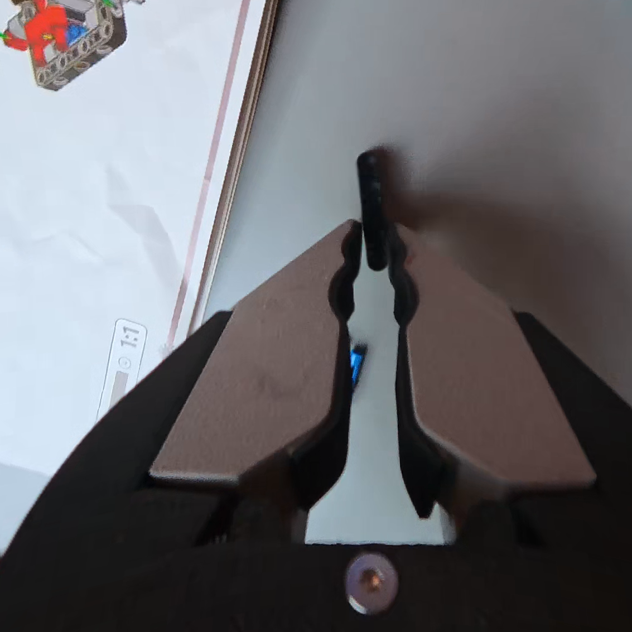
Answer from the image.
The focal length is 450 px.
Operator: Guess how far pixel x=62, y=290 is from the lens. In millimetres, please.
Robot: 168
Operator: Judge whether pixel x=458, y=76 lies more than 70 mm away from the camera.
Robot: yes
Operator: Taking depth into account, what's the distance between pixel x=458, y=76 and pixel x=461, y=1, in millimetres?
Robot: 22
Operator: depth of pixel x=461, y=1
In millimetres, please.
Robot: 126
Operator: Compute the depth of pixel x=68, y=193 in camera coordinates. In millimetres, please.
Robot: 155
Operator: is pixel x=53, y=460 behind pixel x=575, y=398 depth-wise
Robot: yes
